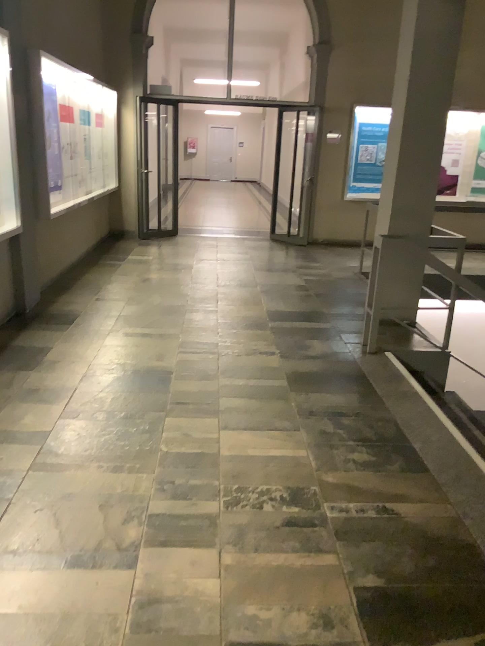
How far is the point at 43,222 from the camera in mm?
4918

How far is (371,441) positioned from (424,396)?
3.16 feet

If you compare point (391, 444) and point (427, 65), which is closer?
point (391, 444)

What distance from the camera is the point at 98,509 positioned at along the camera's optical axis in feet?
7.38

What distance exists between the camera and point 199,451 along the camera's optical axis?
2723 mm

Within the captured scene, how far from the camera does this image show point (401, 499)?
7.95 feet

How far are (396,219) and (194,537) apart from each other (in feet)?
11.2

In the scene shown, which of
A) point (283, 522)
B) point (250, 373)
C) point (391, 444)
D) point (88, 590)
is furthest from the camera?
point (250, 373)

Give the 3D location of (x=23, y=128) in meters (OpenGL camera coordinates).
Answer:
(-1.75, 1.50, -4.28)

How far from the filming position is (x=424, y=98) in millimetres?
4414

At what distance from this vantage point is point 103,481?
244 centimetres

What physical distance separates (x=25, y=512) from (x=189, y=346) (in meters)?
2.09

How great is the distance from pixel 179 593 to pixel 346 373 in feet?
7.38

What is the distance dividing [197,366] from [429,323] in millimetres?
2254

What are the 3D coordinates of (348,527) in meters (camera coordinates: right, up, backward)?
(0.44, -0.88, -2.22)

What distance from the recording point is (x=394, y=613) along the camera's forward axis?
5.97 ft

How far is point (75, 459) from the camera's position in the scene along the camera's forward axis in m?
2.60

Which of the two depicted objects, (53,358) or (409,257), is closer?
(53,358)

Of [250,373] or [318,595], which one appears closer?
[318,595]

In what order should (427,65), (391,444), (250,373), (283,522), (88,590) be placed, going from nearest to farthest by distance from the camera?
(88,590) < (283,522) < (391,444) < (250,373) < (427,65)

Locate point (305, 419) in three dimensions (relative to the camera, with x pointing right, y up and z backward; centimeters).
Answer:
(37, -60, -312)

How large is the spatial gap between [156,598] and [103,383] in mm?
1801

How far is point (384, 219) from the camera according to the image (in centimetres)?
467
